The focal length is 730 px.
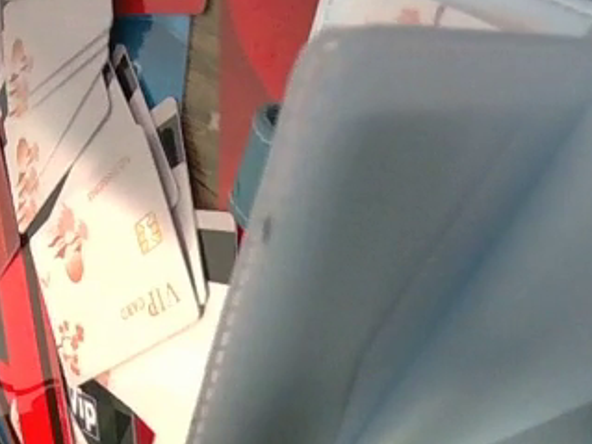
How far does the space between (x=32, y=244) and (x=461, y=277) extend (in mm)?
208

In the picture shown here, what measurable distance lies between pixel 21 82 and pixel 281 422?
20.3 centimetres

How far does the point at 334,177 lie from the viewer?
79 mm

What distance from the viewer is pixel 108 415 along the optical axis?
9.03 inches

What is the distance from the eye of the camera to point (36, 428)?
0.277 meters

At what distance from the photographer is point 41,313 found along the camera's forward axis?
0.860ft

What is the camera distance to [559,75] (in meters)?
0.076

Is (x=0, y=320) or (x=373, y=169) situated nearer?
(x=373, y=169)

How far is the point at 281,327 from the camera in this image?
0.284 feet

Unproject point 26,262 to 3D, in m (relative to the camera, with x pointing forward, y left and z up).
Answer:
(0.267, 0.102, -0.015)

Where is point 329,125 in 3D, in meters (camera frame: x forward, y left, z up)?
(0.078, -0.003, 0.010)

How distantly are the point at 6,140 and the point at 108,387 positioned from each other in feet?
0.353

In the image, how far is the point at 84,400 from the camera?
0.797 ft

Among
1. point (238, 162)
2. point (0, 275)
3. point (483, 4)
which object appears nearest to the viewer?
point (483, 4)

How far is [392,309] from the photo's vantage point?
0.281 feet

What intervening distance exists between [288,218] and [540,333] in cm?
3.3

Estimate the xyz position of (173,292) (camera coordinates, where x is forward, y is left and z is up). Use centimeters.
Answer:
(18.9, 3.2, -1.9)

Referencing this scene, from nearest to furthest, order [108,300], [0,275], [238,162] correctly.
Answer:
[238,162] → [108,300] → [0,275]

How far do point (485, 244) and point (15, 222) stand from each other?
0.228 m

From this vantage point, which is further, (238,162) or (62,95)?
(62,95)

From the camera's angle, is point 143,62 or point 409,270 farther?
point 143,62

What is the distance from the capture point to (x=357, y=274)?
84mm

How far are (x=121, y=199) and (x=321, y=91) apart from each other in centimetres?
13.8
